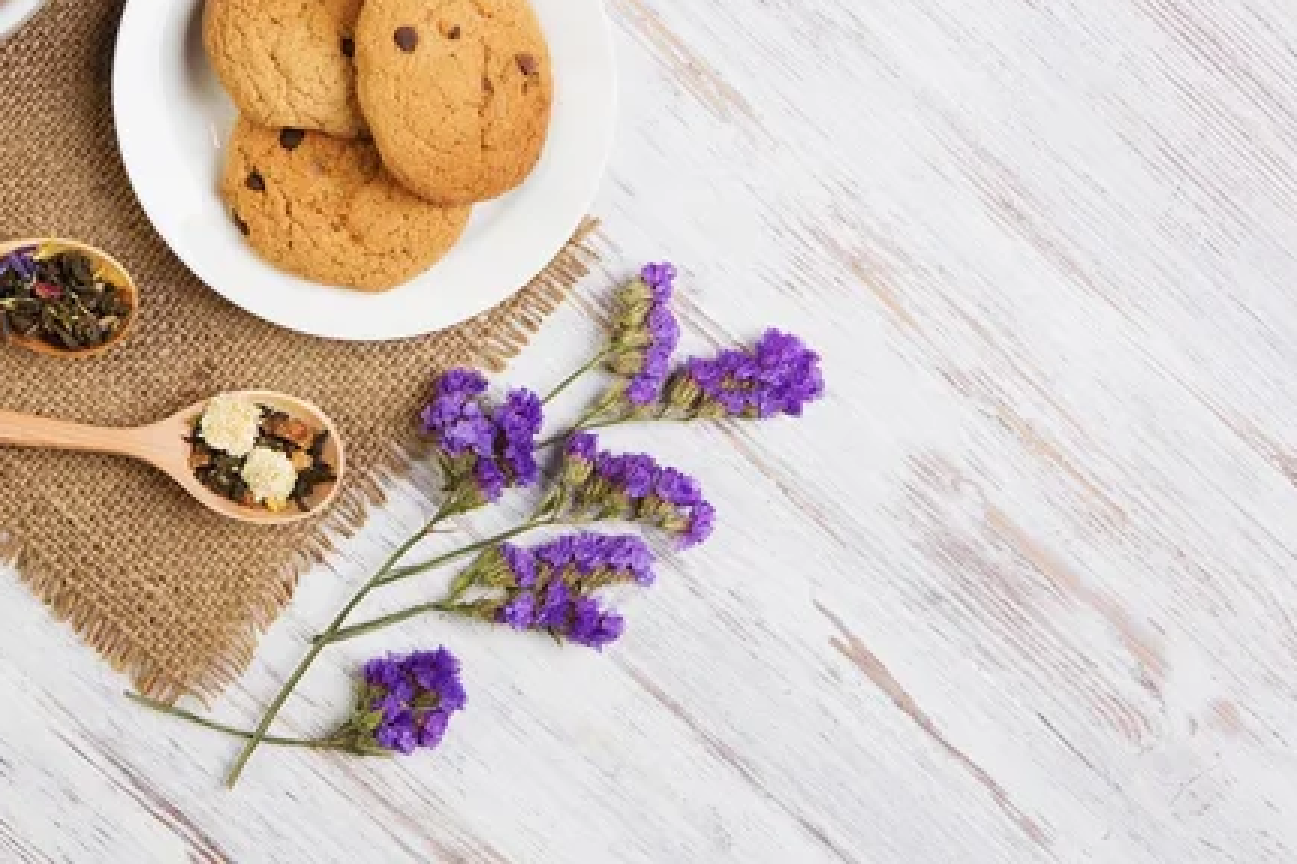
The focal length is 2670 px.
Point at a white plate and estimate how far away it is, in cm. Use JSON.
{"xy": [206, 115], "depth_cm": 83.5}
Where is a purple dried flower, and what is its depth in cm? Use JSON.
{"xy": [558, 585], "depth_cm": 86.2}
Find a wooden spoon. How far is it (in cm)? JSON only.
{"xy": [46, 435], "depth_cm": 84.0}
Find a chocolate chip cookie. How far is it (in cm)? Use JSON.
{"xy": [452, 76], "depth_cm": 80.4}
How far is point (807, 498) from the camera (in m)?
0.887
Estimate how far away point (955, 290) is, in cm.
88.7
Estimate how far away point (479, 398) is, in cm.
86.6
